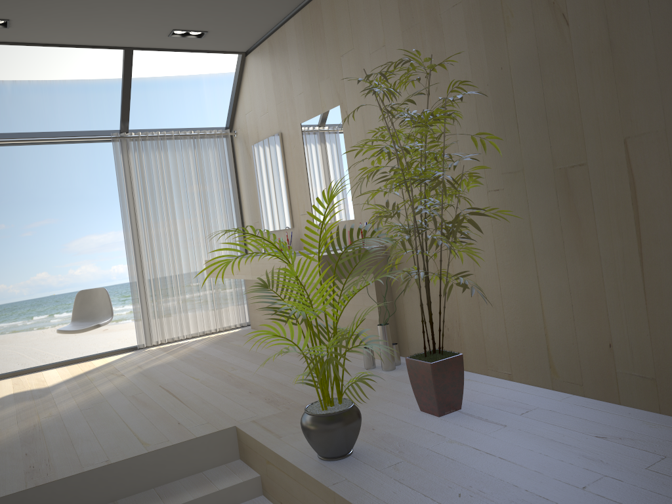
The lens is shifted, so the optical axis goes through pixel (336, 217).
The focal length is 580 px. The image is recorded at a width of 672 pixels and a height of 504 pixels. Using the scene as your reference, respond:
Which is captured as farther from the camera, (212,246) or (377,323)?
(212,246)

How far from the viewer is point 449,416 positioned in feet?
8.95

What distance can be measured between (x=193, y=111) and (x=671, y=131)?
14.8 meters

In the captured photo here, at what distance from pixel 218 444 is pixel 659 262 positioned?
222 cm

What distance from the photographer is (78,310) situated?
5.14 m

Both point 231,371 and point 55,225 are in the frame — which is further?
point 55,225

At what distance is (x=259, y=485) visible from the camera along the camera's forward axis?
2.75 meters

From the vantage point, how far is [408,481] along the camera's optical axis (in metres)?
2.12

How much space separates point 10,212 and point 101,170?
2.35 metres

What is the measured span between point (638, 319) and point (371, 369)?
176 centimetres

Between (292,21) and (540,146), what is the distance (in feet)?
9.04

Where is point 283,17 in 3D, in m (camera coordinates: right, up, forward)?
(-0.44, 1.69, 4.91)

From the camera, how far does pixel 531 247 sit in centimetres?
293

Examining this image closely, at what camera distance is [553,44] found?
270cm

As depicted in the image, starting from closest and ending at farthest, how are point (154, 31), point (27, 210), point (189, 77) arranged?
point (154, 31), point (27, 210), point (189, 77)

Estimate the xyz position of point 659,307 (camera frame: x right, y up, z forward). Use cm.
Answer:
(133, -37, 240)

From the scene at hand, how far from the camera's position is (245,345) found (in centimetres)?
515

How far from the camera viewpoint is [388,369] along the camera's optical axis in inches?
144

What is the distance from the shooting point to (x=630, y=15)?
237 cm

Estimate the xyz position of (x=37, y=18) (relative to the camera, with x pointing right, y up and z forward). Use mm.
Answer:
(-2206, 1467, 4296)

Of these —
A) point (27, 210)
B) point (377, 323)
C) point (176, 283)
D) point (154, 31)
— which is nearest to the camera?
point (377, 323)

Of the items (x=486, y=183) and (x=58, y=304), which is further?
(x=58, y=304)

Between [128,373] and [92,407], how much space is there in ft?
2.97
